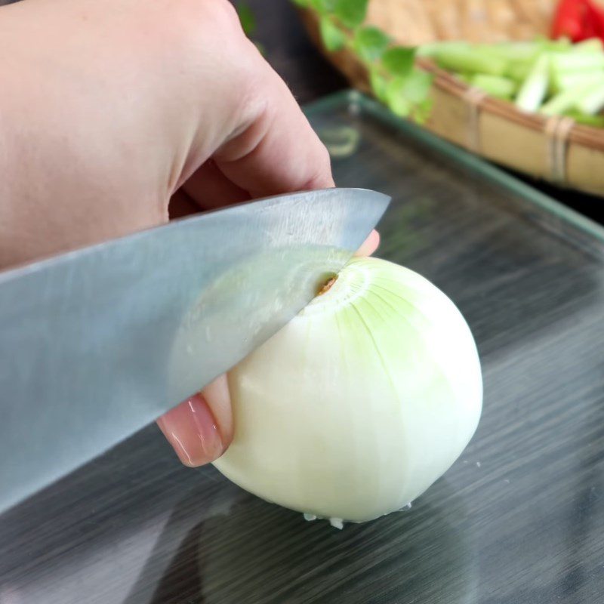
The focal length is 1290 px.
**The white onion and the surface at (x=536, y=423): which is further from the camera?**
The farther one is the surface at (x=536, y=423).

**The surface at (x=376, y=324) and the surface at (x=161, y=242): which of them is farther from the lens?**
It's the surface at (x=376, y=324).

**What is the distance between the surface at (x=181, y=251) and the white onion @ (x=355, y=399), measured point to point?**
Roughly 6.8 centimeters.

